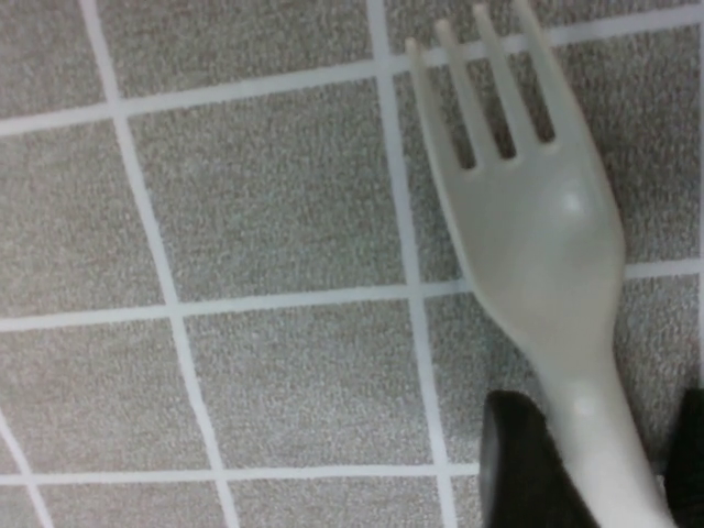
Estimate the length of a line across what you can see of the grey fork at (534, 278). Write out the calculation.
Real size ≈ 2.4 cm
Edge pixels: (477, 297), (623, 250)
Apparent size = √((623 − 477)² + (297 − 250)²) = 153 px
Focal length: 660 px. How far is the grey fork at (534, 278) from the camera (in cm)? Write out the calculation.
Distance from the camera = focal length × real size / apparent size = 660 × 2.4 / 153 = 10.4 cm
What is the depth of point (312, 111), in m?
0.119
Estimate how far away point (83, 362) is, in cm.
14.7
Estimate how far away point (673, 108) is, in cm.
10.8
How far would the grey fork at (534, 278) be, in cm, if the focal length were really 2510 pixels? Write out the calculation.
Distance from the camera = focal length × real size / apparent size = 2510 × 2.4 / 153 = 39.4 cm
